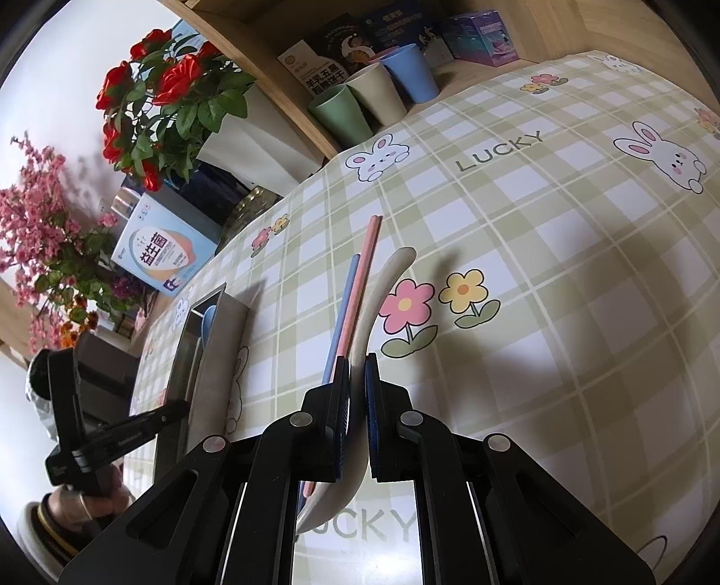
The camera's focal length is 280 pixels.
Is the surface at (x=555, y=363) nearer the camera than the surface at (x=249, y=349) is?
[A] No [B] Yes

B

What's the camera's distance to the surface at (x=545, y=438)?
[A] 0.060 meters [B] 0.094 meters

B

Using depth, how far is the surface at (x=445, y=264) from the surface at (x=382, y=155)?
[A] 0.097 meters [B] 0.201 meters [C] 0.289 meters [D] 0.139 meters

B

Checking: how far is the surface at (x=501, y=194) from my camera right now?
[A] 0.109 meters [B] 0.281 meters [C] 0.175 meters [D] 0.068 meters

C

